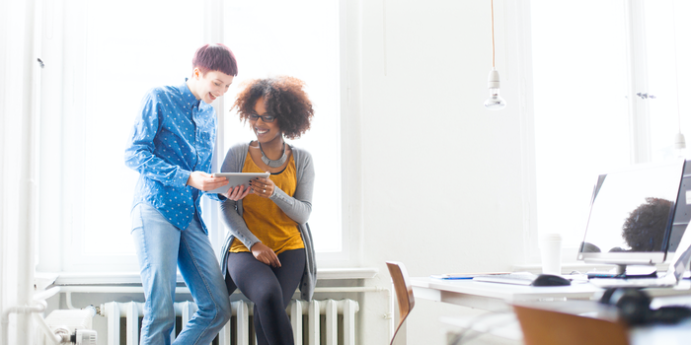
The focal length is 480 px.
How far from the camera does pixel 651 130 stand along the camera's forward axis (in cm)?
296

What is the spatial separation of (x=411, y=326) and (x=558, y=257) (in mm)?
1190

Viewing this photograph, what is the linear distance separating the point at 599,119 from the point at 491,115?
0.77m

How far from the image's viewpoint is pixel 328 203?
2635 millimetres

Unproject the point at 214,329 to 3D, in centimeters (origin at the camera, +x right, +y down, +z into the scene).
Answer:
(-56, 67, 205)

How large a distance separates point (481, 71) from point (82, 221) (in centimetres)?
226

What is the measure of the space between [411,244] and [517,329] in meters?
2.12

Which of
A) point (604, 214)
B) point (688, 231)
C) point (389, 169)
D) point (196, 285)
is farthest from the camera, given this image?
point (389, 169)

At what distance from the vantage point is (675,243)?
136cm

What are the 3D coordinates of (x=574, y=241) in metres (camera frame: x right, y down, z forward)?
(1.35, 0.41, 2.86)

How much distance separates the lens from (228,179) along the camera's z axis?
1947 millimetres

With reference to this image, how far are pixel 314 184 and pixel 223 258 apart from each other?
620mm

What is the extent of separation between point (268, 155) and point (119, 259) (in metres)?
0.91

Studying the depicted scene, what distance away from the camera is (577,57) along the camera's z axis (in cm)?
297

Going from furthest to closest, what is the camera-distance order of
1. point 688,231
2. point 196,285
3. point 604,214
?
point 196,285 > point 604,214 > point 688,231

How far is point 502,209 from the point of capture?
106 inches

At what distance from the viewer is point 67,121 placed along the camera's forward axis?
7.88ft

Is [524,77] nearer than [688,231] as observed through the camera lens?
No

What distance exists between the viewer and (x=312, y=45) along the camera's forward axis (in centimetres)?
269

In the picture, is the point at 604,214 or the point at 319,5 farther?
the point at 319,5

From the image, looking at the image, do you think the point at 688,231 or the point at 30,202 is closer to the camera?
the point at 688,231

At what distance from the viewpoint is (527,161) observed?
2799 mm

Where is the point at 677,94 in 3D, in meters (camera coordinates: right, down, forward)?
(2.05, -0.48, 2.97)
